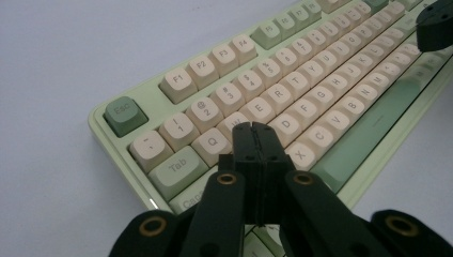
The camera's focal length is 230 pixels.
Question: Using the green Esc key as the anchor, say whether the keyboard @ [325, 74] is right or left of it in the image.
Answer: right

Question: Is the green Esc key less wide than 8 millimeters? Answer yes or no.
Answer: no

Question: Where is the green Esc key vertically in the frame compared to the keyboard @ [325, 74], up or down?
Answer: down

